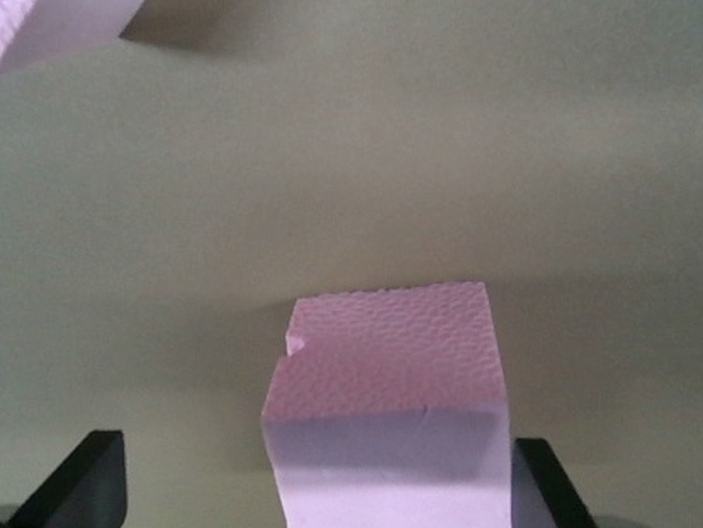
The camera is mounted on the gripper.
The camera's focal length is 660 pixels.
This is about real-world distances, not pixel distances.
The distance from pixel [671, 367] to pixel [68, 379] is 20 centimetres.
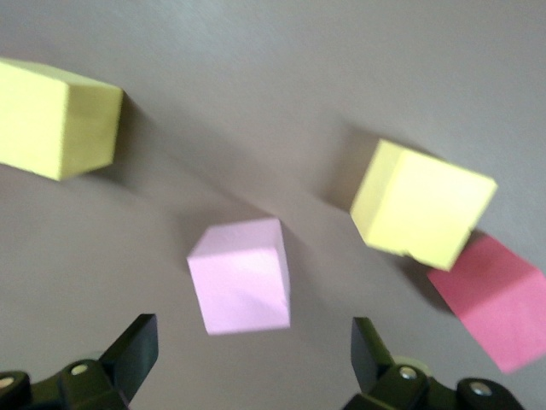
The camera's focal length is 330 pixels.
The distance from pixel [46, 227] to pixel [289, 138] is 23 centimetres.
